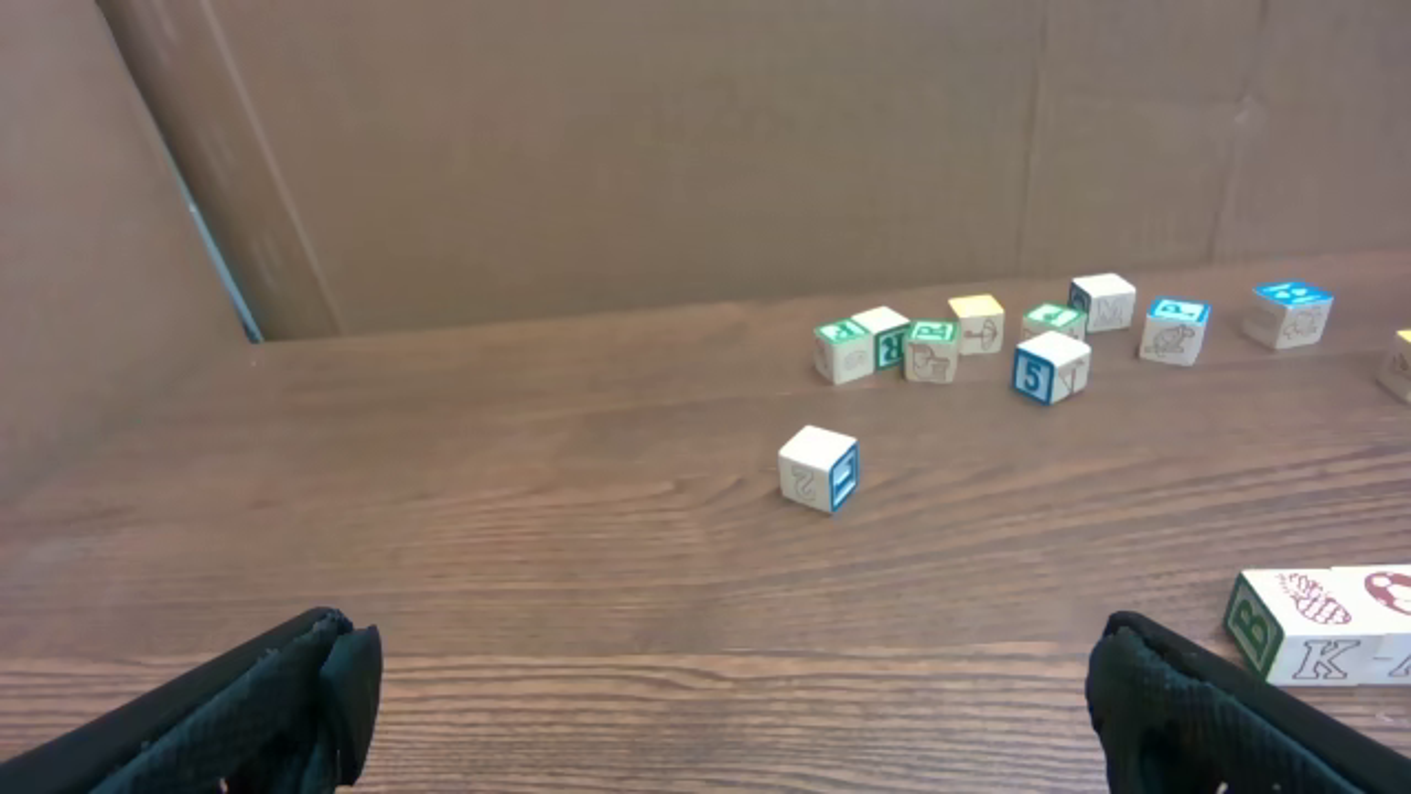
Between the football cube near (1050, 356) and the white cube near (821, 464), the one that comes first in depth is the white cube.
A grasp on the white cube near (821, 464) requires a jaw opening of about 1.7 in.
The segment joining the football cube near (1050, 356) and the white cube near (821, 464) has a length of 6.4 in.
